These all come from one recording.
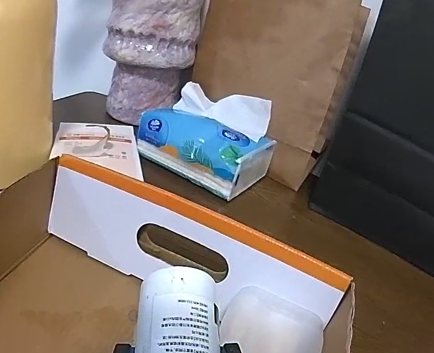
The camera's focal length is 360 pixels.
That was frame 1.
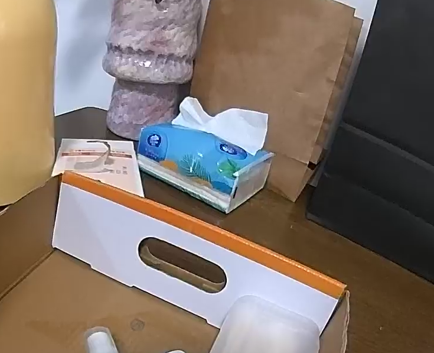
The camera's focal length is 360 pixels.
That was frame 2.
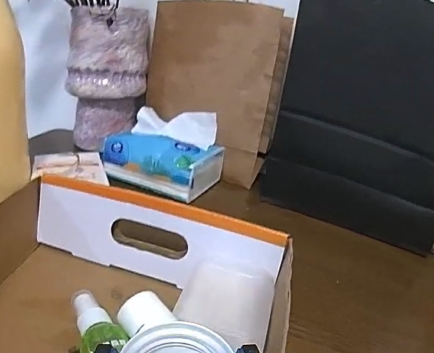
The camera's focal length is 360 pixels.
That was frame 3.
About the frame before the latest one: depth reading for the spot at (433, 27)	12.5 inches
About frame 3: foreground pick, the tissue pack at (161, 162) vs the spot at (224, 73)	The tissue pack at (161, 162)
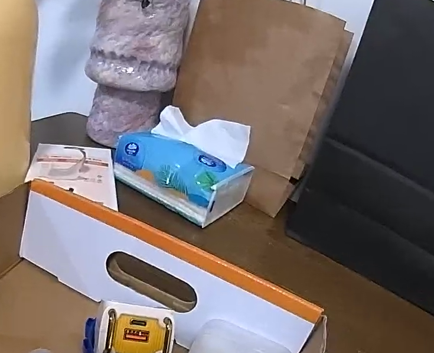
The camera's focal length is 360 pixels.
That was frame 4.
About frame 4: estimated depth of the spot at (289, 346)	8.1 inches
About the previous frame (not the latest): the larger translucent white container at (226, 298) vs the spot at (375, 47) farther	The spot at (375, 47)
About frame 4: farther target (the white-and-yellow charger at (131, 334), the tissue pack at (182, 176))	The tissue pack
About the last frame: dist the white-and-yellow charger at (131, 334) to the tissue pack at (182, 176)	8.8 inches
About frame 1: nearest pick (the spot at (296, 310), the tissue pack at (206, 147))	The spot at (296, 310)
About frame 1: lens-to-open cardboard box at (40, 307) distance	8.2 inches
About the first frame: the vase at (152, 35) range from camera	17.7 inches
